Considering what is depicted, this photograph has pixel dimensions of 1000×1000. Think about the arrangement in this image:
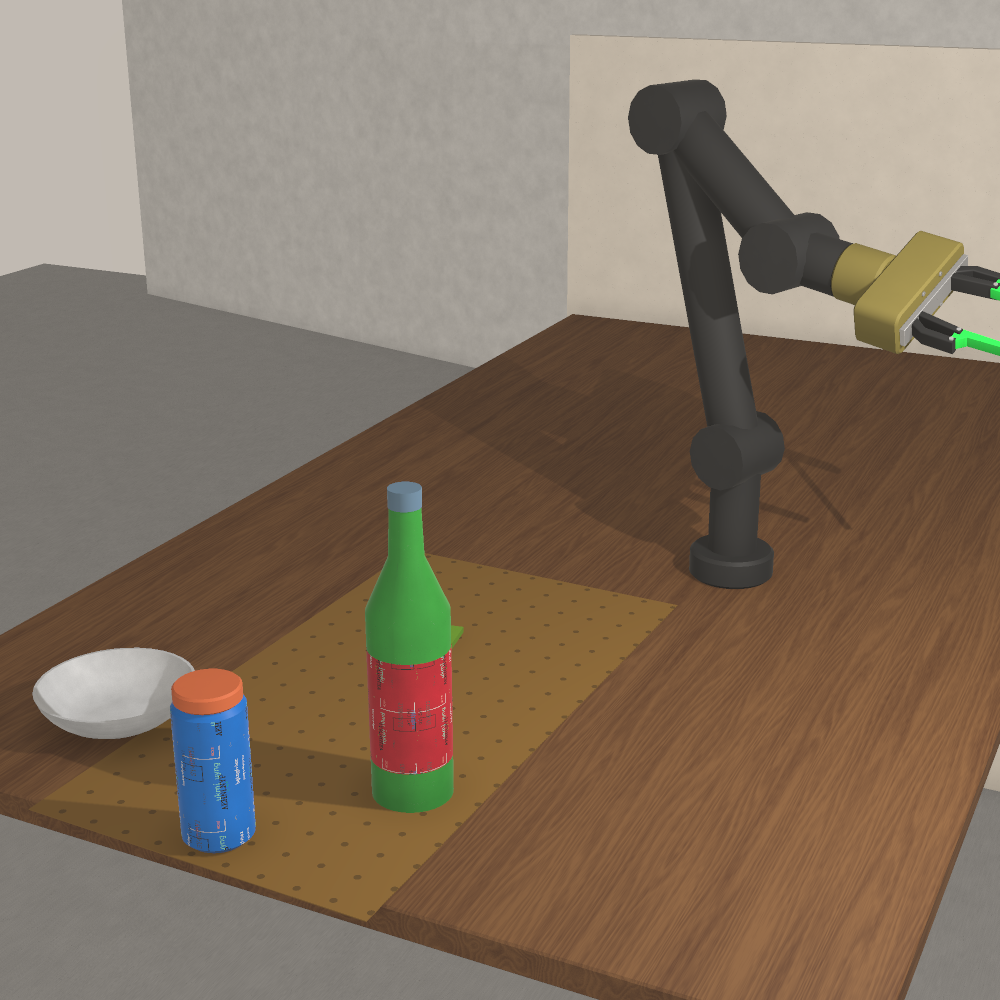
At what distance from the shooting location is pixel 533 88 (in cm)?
529.1

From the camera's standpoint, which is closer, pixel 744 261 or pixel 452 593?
pixel 744 261

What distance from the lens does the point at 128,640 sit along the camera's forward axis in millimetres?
1743

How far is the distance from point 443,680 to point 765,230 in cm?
63.4

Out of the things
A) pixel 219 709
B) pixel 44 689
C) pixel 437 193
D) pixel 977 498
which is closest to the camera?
pixel 219 709

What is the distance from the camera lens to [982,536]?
201.7 centimetres

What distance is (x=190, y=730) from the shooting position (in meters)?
1.30

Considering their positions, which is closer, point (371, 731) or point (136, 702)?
point (371, 731)

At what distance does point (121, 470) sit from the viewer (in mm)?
4788

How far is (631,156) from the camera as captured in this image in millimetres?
2951

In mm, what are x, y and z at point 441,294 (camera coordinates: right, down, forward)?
(-220, -771, 5828)

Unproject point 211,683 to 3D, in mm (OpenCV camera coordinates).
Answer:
(-245, 156, 1321)

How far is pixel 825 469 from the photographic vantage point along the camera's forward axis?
225.7 centimetres

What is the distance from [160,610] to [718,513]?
2.198 feet

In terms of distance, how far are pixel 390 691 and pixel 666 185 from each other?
0.74 m

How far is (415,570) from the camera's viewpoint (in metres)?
1.35

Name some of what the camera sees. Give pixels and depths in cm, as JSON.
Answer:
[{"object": "bowl", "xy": [110, 691], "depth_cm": 161.1}, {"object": "jar", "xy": [212, 760], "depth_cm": 131.1}]

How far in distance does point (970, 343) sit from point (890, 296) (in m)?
0.09
